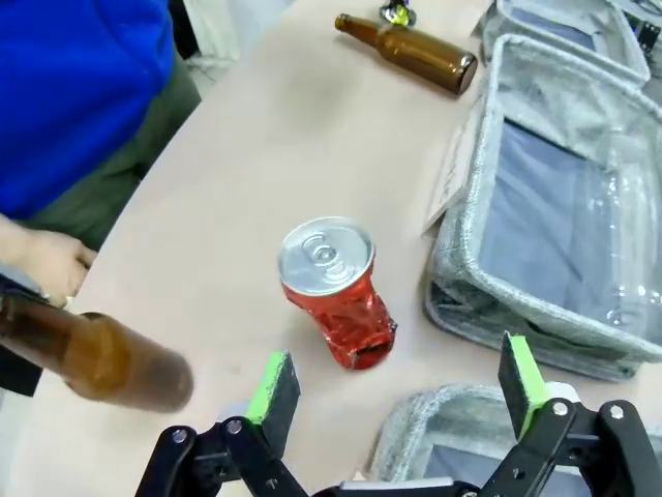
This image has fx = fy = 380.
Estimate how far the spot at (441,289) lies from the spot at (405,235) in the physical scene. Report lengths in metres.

0.073 metres

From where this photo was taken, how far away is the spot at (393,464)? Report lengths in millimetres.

178 millimetres

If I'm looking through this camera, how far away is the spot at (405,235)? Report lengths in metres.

0.328 metres

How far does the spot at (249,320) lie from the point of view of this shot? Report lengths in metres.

0.302 metres

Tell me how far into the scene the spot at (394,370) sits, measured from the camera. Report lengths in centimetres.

27.8 centimetres

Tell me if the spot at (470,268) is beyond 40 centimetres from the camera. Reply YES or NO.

NO

